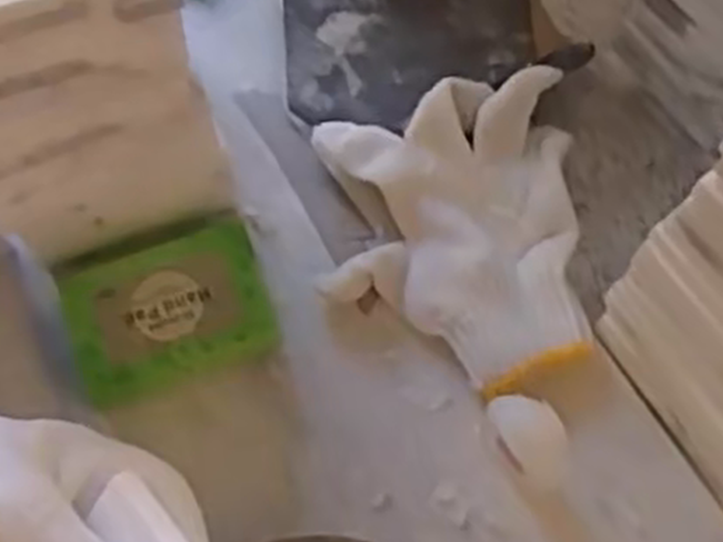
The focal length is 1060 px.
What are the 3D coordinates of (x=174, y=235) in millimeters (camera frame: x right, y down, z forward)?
(-91, -17, 516)

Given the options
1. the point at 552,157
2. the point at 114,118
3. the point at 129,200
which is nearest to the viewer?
the point at 114,118

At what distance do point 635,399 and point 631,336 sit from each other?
33mm

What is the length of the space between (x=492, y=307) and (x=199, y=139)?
0.159 m

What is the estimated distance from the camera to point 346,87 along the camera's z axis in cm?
56.0

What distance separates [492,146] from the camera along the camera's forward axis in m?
0.531

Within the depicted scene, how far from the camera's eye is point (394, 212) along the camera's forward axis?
0.526 metres

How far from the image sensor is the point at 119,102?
15.73 inches

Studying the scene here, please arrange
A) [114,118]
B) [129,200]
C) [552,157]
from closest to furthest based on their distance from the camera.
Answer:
[114,118], [129,200], [552,157]

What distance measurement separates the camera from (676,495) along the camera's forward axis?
19.63 inches

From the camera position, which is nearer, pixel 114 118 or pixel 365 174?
pixel 114 118

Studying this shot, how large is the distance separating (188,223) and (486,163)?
151 millimetres

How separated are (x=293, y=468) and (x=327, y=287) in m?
0.087

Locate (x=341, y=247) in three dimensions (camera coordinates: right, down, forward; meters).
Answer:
(-0.011, -0.012, 0.548)

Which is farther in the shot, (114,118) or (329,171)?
(329,171)

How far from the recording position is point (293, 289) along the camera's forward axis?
1.735 feet

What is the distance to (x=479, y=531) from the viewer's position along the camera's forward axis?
49.4cm

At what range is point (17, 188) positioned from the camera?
425 millimetres

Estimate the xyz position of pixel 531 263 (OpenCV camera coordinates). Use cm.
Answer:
(8.3, -0.4, 52.5)

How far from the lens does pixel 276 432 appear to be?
19.92 inches

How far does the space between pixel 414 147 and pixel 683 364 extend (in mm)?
164

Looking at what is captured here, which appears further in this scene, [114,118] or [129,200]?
[129,200]

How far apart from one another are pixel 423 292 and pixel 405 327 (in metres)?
0.023
